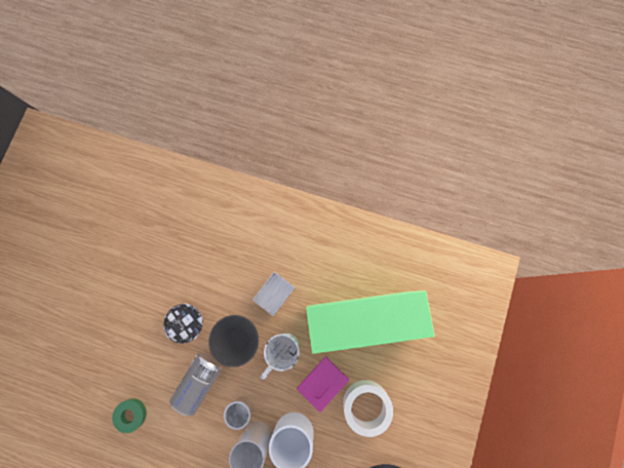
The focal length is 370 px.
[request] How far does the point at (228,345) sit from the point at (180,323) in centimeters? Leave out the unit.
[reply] 13.0
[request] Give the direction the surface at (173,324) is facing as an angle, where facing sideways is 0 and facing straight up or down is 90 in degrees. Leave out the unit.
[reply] 90
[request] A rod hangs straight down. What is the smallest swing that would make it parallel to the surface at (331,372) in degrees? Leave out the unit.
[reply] 89
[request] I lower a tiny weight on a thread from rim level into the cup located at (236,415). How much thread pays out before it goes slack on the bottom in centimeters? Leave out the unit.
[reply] 6.1
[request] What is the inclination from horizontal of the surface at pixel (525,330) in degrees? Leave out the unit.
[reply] 90
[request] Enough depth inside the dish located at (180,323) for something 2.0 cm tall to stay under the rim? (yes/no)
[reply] No.
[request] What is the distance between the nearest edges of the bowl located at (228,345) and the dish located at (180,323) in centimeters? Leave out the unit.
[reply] 4.8
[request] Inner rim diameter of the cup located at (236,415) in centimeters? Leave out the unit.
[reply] 5.0
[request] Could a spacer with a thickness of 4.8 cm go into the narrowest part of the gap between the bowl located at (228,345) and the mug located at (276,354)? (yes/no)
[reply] No.
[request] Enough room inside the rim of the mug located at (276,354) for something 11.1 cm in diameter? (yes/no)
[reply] No.
